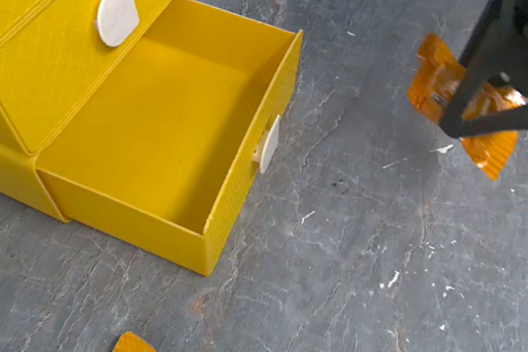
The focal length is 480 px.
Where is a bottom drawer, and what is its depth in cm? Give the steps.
Pixel: (147, 167)
Edges: (114, 235), (228, 13)
Size in the image = √((228 − 114)² + (235 − 13)²) = 250 px
Physical size ≈ 19.3 cm
Depth = focal length × physical size / size in the image = 480 × 19.3 / 250 = 37.1 cm
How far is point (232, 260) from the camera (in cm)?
33.7
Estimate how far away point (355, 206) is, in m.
0.36
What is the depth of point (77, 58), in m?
0.29
